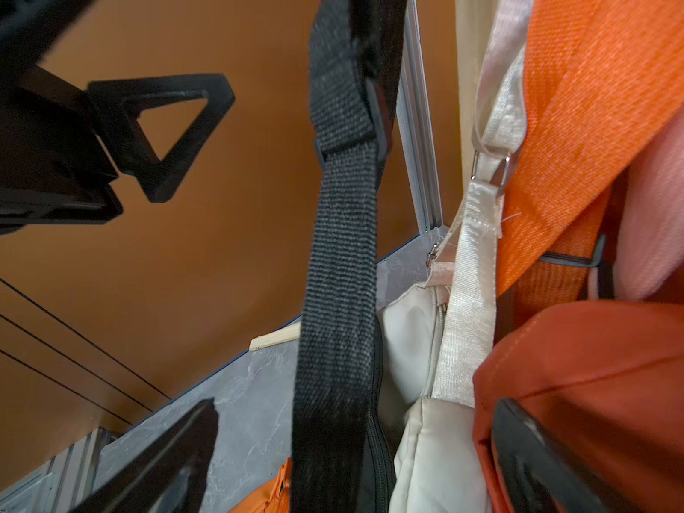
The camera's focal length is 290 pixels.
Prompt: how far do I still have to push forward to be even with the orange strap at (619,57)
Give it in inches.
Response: roughly 2.1 in

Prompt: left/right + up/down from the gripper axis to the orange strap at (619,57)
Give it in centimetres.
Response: 8.9 cm to the right, then 9.9 cm up

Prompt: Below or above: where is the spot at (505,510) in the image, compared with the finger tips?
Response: below

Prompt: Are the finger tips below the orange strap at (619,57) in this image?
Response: yes

